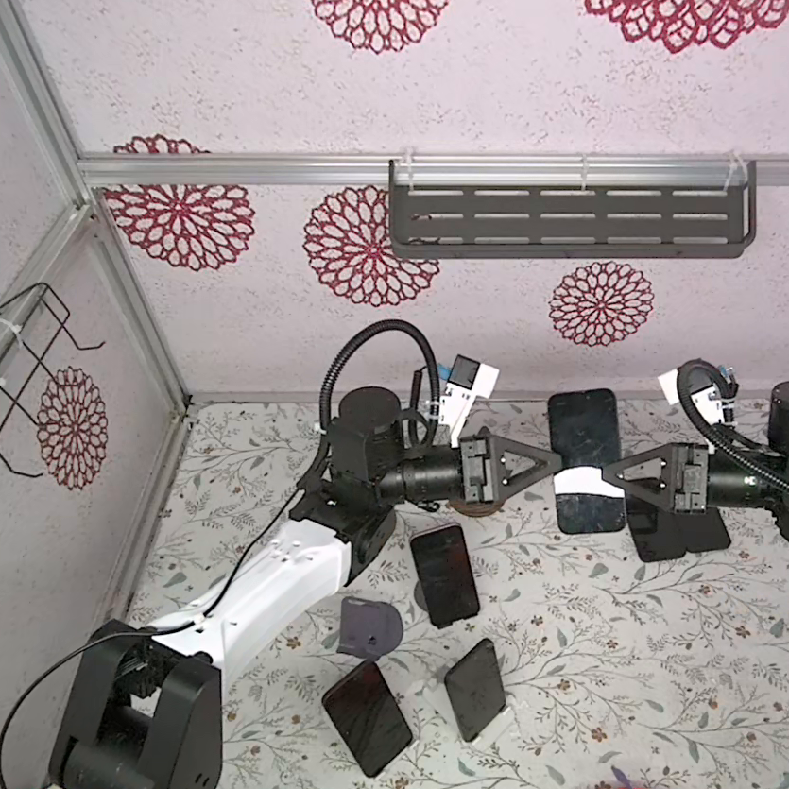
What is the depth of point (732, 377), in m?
0.683
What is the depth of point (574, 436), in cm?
72.3
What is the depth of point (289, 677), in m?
0.918
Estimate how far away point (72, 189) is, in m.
0.943
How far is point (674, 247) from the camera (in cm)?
95.9
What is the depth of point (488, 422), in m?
1.207
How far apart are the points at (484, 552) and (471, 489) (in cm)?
39.4
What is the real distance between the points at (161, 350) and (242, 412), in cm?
16.5
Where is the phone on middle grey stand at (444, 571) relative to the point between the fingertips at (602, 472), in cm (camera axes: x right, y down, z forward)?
-17.1, 12.9, 18.6
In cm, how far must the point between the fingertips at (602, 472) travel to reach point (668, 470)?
6.8
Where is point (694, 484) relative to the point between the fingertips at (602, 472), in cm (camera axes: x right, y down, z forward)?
7.1, 0.9, -7.4
